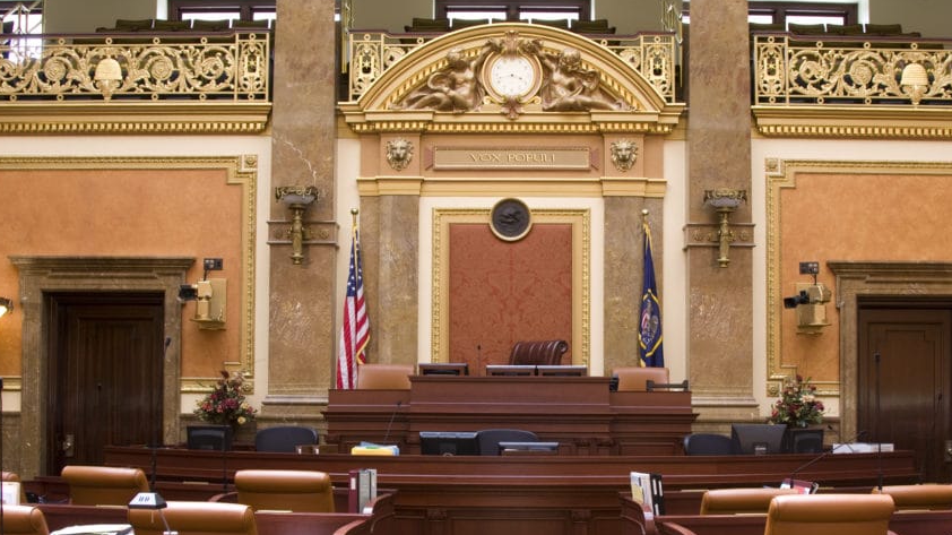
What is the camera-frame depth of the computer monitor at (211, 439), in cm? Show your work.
Edges: (186, 436), (230, 439)
Physical size across the view ≈ 37.7 cm
Size in pixels = √((230 - 186)² + (439 - 436)²) = 44 px
Focal length ≈ 980 px
Distance from the camera = focal length · physical size / size in pixels = 980 · 37.7 / 44 = 839.7 cm
